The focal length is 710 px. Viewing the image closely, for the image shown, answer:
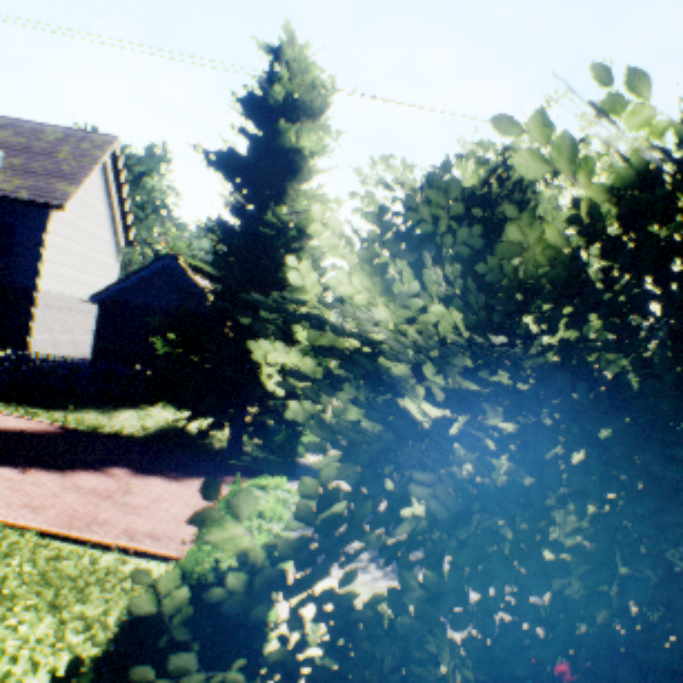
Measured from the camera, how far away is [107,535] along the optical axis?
46.2ft

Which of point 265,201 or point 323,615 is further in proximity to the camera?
point 265,201

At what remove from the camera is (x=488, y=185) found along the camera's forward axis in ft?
28.1

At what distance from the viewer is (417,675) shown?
4.44 ft

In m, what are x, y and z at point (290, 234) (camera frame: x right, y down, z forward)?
(-1.48, -3.48, 23.51)

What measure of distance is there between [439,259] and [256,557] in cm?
714

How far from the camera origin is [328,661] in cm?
225

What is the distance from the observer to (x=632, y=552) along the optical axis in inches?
49.0

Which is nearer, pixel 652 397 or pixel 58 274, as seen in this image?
pixel 652 397

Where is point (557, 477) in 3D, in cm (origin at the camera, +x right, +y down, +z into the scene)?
(41, 25, 128)

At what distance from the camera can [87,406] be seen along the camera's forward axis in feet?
86.9

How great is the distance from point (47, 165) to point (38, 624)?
26750mm

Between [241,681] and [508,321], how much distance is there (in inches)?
323

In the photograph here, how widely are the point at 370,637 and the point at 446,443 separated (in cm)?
90

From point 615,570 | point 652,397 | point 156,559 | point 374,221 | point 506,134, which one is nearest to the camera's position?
point 615,570

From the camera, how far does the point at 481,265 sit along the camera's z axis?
138 cm

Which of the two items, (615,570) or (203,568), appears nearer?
(615,570)

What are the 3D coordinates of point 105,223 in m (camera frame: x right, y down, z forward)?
(-11.37, -5.88, 37.24)

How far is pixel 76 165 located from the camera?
108 feet

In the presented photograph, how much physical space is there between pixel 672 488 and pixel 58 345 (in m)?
34.4

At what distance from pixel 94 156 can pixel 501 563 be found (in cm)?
3528

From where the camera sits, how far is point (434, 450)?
90 centimetres

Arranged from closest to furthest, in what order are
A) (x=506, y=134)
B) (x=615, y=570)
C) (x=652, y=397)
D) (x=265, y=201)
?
(x=615, y=570)
(x=506, y=134)
(x=652, y=397)
(x=265, y=201)
